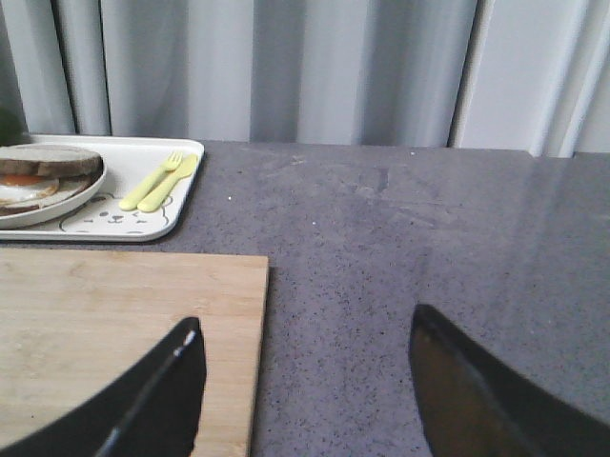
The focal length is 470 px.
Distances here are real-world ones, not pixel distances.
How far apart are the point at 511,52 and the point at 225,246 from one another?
496 millimetres

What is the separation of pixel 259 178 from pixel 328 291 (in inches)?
9.79

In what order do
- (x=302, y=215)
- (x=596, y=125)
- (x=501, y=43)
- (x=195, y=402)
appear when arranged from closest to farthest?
1. (x=195, y=402)
2. (x=302, y=215)
3. (x=501, y=43)
4. (x=596, y=125)

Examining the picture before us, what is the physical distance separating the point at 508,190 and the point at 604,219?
4.52 inches

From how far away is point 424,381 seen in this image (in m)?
0.103

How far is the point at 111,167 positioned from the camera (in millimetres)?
645

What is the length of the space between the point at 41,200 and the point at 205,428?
0.354m

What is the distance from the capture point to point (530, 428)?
65mm

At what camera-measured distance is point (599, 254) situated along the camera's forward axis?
1.682 feet

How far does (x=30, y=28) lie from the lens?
2.167ft

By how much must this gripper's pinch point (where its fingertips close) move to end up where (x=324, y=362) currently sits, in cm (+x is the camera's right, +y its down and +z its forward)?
(1.5, 8.1, 25.1)

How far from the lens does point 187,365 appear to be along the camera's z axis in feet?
0.311

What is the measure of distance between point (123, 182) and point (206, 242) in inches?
7.07

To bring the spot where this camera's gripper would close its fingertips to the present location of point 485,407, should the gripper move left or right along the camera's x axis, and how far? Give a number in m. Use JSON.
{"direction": "right", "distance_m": 0.025}

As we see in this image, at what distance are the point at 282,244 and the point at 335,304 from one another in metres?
0.108

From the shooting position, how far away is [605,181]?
670mm

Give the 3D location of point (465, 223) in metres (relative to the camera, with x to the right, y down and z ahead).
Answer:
(0.194, 0.007, 0.559)

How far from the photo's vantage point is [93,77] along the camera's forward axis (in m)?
0.710

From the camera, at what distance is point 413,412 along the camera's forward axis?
1.091 ft

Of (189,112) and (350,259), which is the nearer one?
(350,259)

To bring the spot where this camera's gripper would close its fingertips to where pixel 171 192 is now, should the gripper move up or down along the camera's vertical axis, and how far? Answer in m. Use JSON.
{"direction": "up", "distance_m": 0.063}

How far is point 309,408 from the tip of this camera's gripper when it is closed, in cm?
23.7

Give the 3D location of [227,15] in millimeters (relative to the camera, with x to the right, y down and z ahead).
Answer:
(-108, -291, 682)

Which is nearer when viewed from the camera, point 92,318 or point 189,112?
point 92,318

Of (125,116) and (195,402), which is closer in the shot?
(195,402)

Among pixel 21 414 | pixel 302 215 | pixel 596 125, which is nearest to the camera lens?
pixel 21 414

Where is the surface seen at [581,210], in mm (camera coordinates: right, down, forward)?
(352, -8, 596)
